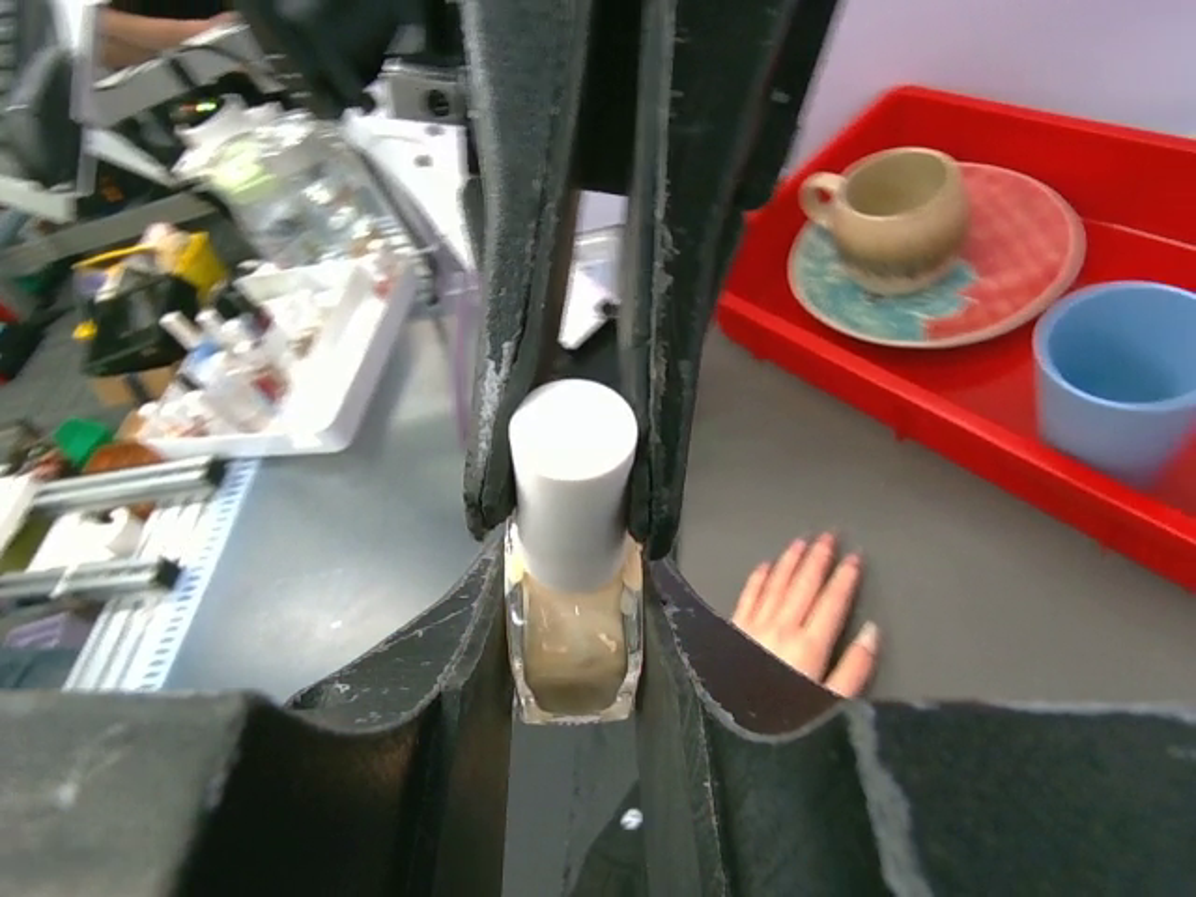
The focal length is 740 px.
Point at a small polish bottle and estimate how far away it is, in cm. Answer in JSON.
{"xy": [570, 555], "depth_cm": 10.0}
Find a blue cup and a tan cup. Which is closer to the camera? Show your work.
Blue cup: pixel (1114, 346), depth: about 42.0 cm
Tan cup: pixel (894, 210), depth: about 58.6 cm
Compare the depths: 42.0 < 58.6
Closer: blue cup
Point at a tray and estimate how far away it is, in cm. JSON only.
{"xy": [1110, 157], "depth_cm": 55.3}
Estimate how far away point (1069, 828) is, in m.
0.031
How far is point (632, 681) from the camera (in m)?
0.113
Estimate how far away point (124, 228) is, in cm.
293.0
